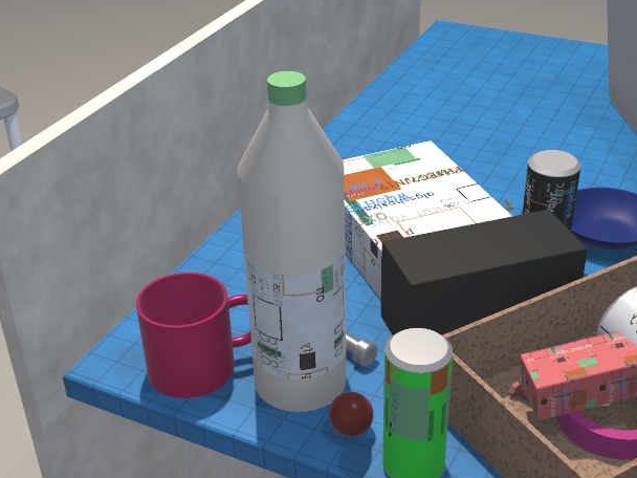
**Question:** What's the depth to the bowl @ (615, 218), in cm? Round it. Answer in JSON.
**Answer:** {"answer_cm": 113}

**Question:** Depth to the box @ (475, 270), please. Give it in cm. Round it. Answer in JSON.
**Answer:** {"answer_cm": 90}

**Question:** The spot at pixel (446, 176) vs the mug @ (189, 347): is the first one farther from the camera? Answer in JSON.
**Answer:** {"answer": true}

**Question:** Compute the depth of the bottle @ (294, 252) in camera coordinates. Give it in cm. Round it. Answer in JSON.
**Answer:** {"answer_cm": 78}

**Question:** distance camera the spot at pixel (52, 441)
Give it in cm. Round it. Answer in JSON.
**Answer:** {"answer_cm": 100}

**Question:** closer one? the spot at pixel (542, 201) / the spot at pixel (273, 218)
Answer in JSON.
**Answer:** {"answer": "spot at pixel (273, 218)"}

